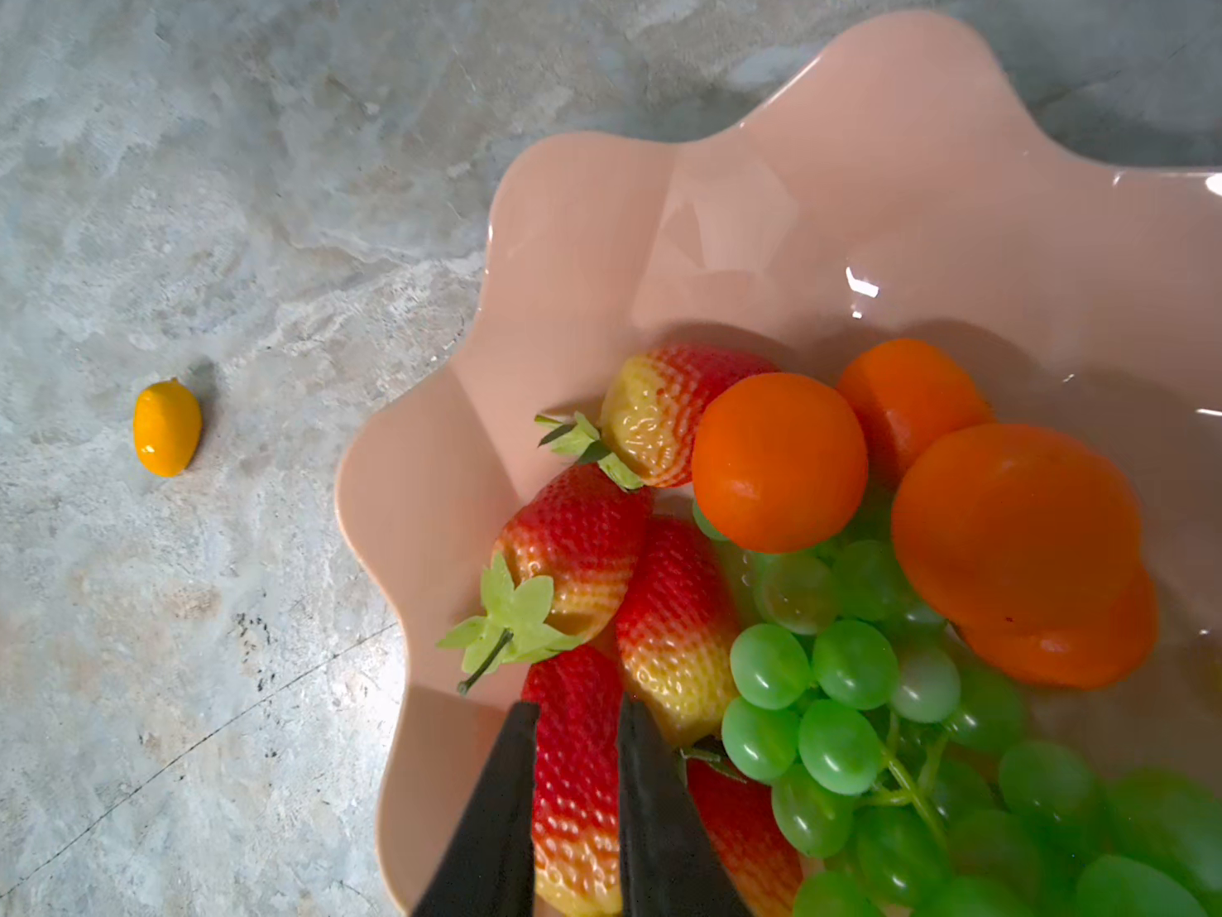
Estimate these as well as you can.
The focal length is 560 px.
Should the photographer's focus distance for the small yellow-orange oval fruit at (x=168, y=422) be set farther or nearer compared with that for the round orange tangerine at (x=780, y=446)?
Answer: Farther
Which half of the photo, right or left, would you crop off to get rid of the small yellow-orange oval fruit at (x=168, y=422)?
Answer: Left
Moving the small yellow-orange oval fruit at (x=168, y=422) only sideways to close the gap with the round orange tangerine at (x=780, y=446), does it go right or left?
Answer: Right
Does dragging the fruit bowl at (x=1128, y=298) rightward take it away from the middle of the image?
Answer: Yes
